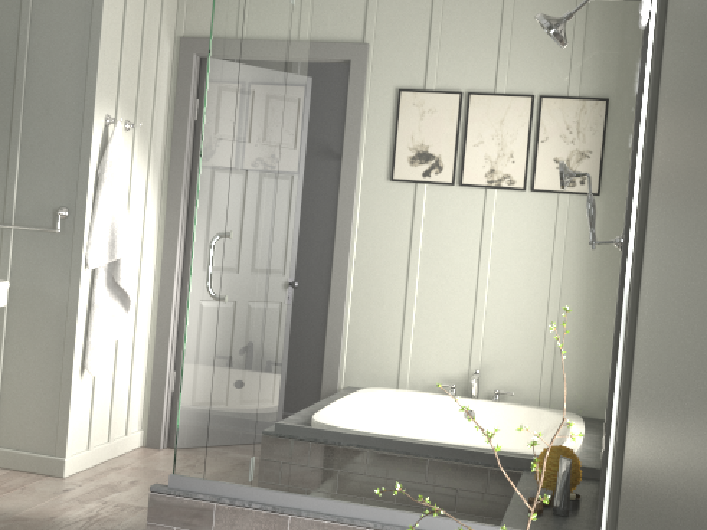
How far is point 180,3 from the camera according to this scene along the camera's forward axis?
6681 millimetres

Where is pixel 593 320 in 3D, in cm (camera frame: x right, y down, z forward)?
(62, 14, 347)

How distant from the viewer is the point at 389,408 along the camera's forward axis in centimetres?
358

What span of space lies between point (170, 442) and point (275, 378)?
3292 millimetres

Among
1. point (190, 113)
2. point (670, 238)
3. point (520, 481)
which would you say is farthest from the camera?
point (190, 113)

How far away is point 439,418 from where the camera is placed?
11.7ft

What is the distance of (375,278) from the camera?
3583 mm

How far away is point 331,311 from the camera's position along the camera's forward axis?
11.8 feet

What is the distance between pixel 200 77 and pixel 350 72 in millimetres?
3275

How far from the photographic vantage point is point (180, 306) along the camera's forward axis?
22.2 ft

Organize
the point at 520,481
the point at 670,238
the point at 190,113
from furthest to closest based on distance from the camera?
the point at 190,113 > the point at 520,481 > the point at 670,238

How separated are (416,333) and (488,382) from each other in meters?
0.23

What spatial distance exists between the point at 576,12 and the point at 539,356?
2.99 ft

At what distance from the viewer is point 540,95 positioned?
11.5 feet

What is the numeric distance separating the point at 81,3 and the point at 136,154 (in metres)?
0.86

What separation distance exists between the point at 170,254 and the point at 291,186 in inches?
125

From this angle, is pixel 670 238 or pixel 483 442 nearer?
pixel 670 238

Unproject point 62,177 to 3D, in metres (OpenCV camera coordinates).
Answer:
(-1.33, -0.40, 5.74)

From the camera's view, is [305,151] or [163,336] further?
[163,336]

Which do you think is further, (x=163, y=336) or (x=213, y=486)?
(x=163, y=336)

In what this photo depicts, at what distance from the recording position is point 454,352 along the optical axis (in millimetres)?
3544

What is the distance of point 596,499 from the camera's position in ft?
11.4

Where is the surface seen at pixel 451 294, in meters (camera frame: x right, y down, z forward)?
(0.26, 0.08, 3.54)
